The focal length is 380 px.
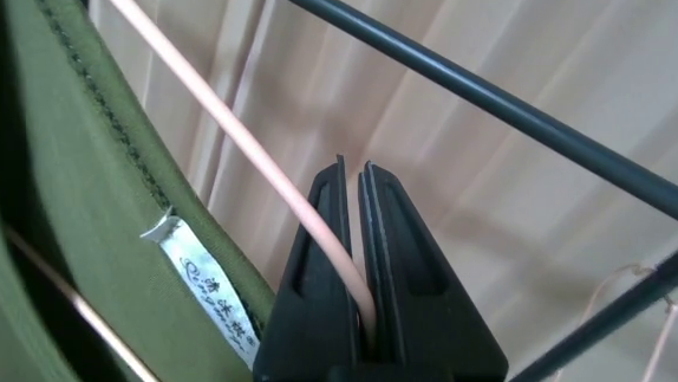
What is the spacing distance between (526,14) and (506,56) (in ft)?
0.169

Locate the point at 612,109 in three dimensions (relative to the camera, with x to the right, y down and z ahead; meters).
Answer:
(0.340, -0.101, 0.481)

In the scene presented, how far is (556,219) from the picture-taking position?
0.577 meters

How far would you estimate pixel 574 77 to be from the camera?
48.0 centimetres

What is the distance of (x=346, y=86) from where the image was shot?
592mm

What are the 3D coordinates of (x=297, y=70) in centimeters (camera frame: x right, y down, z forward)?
(-6.5, -19.0, 60.5)

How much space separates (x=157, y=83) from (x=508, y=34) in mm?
604

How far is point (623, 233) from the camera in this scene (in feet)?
1.844

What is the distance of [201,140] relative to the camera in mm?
748

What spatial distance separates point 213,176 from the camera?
2.569 feet

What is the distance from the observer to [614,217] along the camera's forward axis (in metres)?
0.552

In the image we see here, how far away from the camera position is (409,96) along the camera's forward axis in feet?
1.864

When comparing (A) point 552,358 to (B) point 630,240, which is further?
(B) point 630,240

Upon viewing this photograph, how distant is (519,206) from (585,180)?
0.306 feet

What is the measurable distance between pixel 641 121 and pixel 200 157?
0.717 metres

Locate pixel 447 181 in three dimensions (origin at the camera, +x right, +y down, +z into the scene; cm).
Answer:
(17.2, -1.4, 61.2)

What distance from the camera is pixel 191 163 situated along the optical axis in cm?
79.3

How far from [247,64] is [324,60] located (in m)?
0.140

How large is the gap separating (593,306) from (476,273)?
189mm

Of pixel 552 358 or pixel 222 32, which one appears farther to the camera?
pixel 222 32
